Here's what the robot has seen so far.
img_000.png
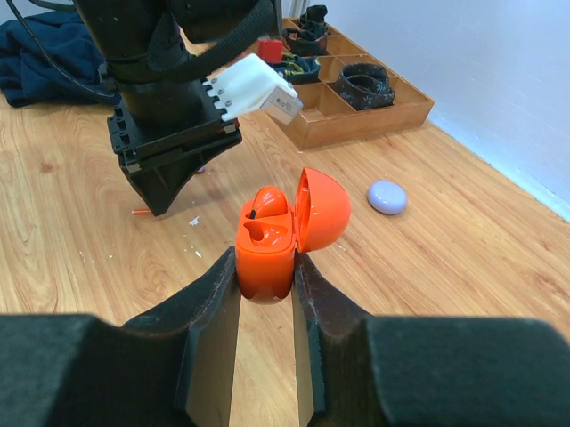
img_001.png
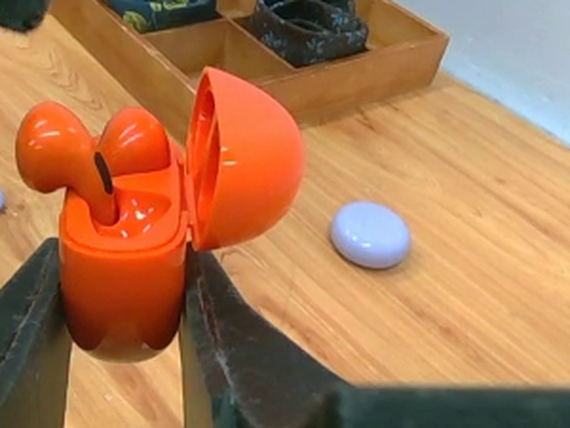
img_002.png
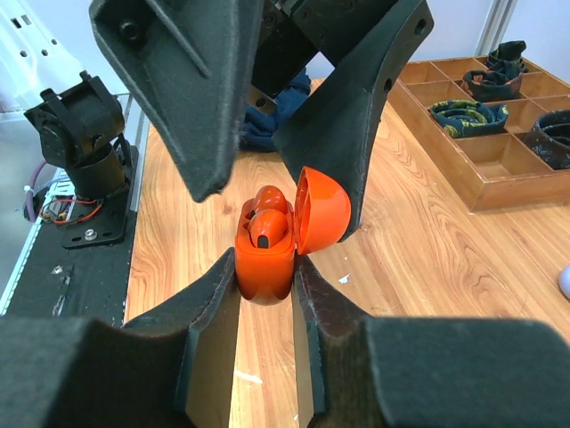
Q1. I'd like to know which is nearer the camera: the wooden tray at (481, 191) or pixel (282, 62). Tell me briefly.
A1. The closer one is pixel (282, 62).

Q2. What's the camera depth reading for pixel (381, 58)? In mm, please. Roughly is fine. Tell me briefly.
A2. Its depth is about 159mm.

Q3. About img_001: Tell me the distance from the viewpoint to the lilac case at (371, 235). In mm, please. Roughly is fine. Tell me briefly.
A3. It's roughly 471mm from the lens.

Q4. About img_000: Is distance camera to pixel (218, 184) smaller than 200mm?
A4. no

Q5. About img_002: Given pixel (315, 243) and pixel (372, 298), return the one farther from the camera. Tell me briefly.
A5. I think pixel (372, 298).

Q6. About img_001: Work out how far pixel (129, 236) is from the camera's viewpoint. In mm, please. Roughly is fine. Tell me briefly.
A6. Somewhere near 112mm.

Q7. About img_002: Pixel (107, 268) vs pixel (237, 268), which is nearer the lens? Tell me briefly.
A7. Pixel (237, 268) sits closer.

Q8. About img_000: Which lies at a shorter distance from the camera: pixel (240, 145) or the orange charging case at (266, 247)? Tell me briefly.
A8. Looks like the orange charging case at (266, 247).

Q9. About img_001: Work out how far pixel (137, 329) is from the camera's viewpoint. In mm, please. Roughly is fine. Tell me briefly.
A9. Its depth is about 114mm.

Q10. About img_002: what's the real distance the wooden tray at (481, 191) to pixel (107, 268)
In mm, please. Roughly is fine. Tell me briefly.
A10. Around 437mm.

